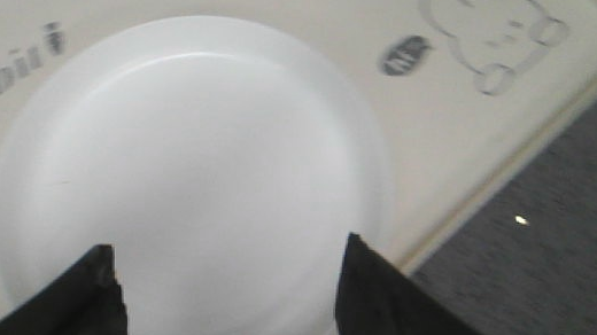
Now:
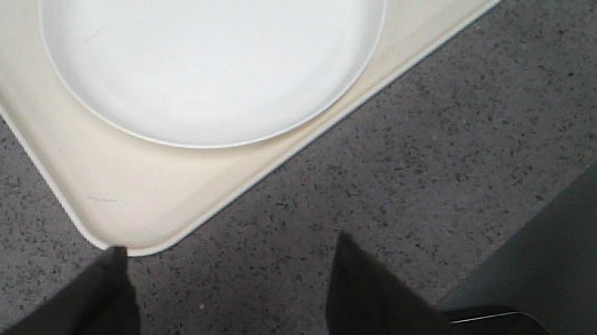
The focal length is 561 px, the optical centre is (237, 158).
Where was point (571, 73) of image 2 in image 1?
[581, 257]
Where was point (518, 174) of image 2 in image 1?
out of view
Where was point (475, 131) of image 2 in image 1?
[492, 333]
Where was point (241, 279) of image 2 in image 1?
out of view
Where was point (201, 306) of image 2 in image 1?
out of view
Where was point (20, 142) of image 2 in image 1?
out of view
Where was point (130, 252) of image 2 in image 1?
out of view
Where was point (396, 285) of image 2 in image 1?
on the gripper
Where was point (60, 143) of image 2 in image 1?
out of view
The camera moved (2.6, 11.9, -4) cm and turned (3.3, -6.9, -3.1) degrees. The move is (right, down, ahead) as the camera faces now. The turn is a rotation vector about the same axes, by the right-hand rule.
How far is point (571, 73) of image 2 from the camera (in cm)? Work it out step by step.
Same point in image 1: (581, 257)
Lens distortion: small
Corrected for the turn = (581, 257) rotated by (-3.3, 6.9, 3.1) degrees = (680, 323)
Parallax in y = 323 - 73 = 250 px
Pixels from centre = 323 - 158 = 165 px
Depth = (focal length * move down - pixels from centre * move ahead) / parallax = (561 * 11.9 - 165 * (-4)) / 250 = (6675.9 - (-660)) / 250 = 7335.9 / 250 = 29.3 cm
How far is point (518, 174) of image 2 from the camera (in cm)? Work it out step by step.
Same point in image 1: out of view, so can't triangulate
Depth by eye: about 27.7 cm
